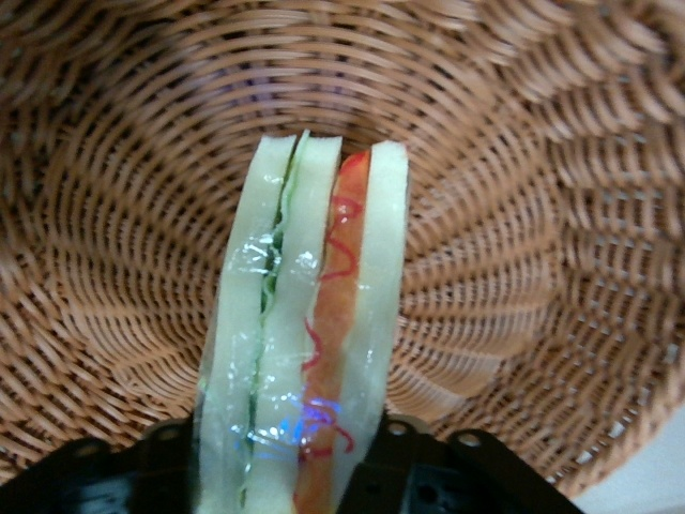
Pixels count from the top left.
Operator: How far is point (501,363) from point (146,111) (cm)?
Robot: roughly 18.4 cm
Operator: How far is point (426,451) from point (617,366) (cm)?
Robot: roughly 10.3 cm
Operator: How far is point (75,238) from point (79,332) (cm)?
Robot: roughly 5.2 cm
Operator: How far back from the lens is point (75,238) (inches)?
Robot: Estimated at 6.4 in.
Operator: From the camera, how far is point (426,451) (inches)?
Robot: About 4.3 in from the camera.
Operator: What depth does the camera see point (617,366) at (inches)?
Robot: Estimated at 6.5 in.
